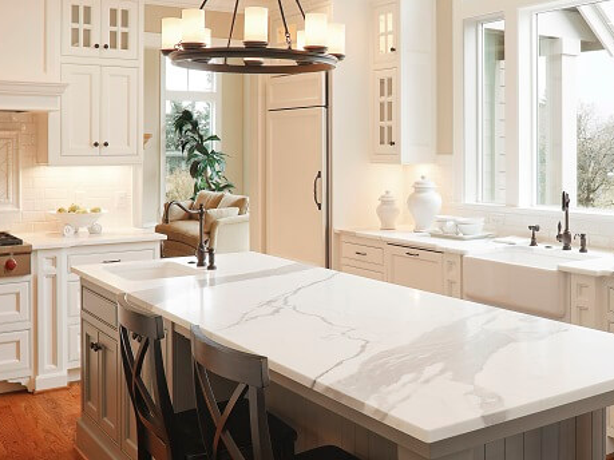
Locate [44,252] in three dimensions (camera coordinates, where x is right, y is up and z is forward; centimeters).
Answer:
(-167, -14, 542)

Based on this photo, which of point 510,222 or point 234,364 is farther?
point 510,222

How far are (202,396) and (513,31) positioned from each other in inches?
154

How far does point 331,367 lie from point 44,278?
3.69 m

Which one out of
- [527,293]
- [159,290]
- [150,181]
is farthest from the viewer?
[150,181]

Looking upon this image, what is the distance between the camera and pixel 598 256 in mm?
4505

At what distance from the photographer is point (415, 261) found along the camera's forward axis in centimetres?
533

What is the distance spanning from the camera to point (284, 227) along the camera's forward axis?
678 centimetres

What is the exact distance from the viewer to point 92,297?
13.1 ft

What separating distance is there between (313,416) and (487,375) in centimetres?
89

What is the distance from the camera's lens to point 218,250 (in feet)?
25.1

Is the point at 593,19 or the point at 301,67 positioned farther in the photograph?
the point at 593,19

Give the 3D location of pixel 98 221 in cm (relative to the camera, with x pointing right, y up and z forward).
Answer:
(-149, 6, 605)

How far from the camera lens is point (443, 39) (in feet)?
20.0

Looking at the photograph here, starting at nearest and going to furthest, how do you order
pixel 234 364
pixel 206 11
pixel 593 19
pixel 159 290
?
1. pixel 234 364
2. pixel 159 290
3. pixel 593 19
4. pixel 206 11

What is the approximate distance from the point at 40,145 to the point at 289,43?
128 inches

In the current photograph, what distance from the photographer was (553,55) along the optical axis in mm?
5409

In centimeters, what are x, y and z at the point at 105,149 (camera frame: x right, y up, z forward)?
(-142, 58, 597)

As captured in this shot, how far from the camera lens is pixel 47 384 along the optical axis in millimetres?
5479

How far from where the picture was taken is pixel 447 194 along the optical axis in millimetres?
6142

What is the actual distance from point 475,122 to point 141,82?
2.47m

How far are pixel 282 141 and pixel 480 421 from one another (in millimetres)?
5124
